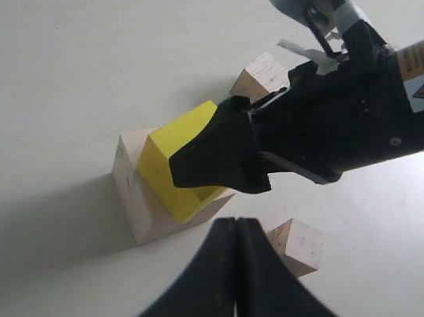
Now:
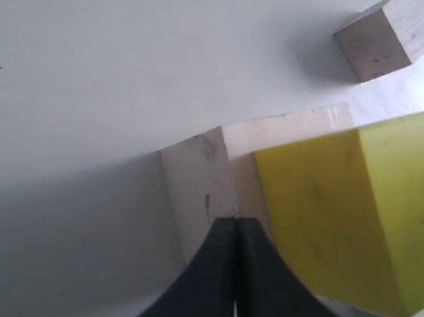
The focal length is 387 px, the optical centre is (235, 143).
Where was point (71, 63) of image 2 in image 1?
[56, 133]
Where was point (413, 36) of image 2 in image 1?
[271, 80]
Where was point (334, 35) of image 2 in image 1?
[230, 92]
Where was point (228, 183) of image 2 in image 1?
[128, 163]
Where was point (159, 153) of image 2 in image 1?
[112, 174]
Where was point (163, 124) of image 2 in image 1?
[113, 158]
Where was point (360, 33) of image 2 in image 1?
[241, 86]
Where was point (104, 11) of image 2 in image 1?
[73, 104]
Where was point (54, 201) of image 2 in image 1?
[50, 204]
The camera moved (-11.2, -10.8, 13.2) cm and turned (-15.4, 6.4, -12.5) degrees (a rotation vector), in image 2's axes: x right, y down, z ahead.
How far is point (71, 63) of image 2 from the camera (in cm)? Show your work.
In image 1: (56, 133)
Lens distortion: small
With the camera's turn undone = (56, 133) rotated by (15.4, -6.4, 12.5) degrees = (7, -28)
Parallax in y = -28 - 63 = -91 px
Pixels from centre = -28 - 143 = -171 px
Depth = (focal length · move down - pixels from centre · move ahead) / parallax = (387 · (-10.8) - (-171) · 13.2) / (-91) = (-4179.6 - (-2257.2)) / (-91) = -1922.4 / (-91) = 21.1 cm
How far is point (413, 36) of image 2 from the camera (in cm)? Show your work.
In image 1: (271, 80)
Lens distortion: small
With the camera's turn undone = (271, 80) rotated by (15.4, -6.4, 12.5) degrees = (255, -27)
Parallax in x = 255 - 413 = -158 px
Pixels from centre = 255 - 235 = 20 px
Depth = (focal length · move right - pixels from centre · move ahead) / parallax = (387 · (-11.2) - 20 · 13.2) / (-158) = (-4334.4 - 264) / (-158) = -4598.4 / (-158) = 29.1 cm
